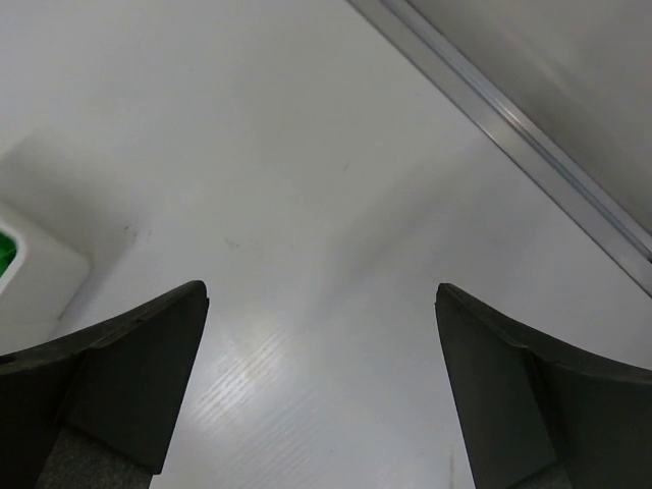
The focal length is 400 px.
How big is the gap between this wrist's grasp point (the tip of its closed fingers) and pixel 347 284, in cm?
19.4

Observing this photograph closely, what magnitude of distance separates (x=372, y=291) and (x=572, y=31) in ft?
0.833

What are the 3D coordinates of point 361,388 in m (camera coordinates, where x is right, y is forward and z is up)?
(0.022, 0.330, -0.122)

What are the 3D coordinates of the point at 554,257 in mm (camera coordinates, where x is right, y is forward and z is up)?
(190, 344, -14)

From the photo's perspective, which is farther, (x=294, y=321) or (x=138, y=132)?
(x=138, y=132)

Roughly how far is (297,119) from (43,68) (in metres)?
0.247

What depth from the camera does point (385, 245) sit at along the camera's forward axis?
0.346 meters

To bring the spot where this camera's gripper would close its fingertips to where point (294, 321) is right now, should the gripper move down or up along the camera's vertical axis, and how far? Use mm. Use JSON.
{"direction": "down", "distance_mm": 48}

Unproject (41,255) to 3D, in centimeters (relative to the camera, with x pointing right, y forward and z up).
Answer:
(-20.2, 27.2, -0.9)

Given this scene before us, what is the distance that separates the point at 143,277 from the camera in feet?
1.129

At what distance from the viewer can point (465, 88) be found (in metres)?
0.371

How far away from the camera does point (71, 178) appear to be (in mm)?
357

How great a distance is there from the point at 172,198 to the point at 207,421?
193mm

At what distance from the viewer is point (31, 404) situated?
2.56 inches

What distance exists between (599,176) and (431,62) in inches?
7.68

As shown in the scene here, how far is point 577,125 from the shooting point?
363 mm

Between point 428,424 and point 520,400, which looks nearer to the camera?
point 520,400

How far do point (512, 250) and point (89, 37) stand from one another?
0.440 meters

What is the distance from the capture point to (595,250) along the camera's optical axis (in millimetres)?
345

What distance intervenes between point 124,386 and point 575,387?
0.094m

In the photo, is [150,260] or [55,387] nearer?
[55,387]

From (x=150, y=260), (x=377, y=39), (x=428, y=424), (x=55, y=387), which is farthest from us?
(x=377, y=39)

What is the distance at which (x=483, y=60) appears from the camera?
0.394 meters

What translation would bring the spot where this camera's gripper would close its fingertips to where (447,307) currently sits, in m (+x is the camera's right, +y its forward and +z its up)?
(0.044, -0.015, -0.003)

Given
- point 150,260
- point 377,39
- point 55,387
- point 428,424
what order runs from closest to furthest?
point 55,387
point 428,424
point 150,260
point 377,39

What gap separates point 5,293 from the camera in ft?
0.839

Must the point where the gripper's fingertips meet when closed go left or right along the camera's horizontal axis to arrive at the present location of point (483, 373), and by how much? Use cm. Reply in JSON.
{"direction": "right", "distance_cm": 4.4}
